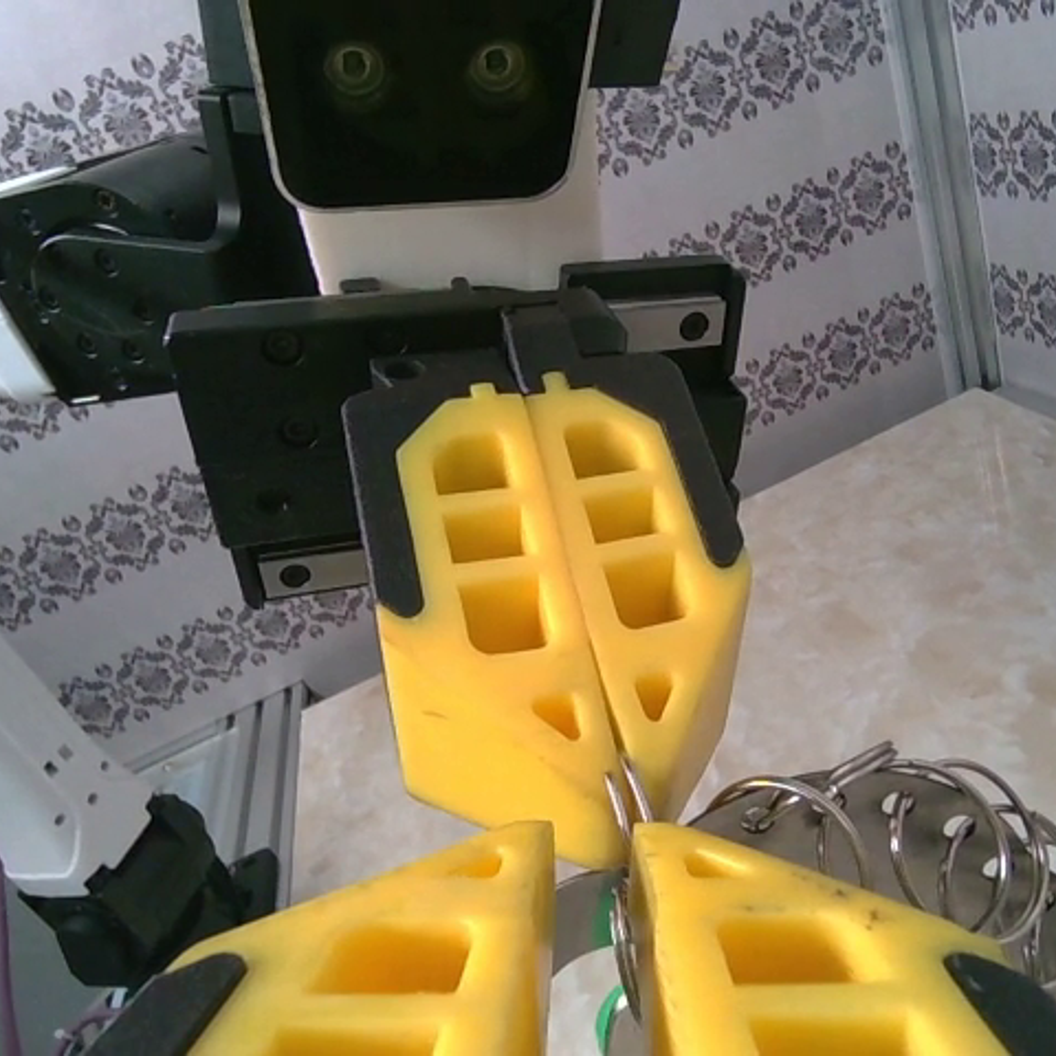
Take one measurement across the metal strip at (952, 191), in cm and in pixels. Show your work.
Actual span ≈ 4.6 cm
Edge pixels: (921, 197), (975, 188)
Span in the image = √((975 - 921)² + (197 - 188)²) = 55 px
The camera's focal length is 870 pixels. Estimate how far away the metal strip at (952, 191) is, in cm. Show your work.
Distance from the camera = focal length · actual span / span in the image = 870 · 4.6 / 55 = 72.8 cm
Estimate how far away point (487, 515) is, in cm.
11.8
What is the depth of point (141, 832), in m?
0.480
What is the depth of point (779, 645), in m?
0.630
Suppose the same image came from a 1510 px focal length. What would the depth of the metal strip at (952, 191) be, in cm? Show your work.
Distance from the camera = focal length · actual span / span in the image = 1510 · 4.6 / 55 = 126.3 cm
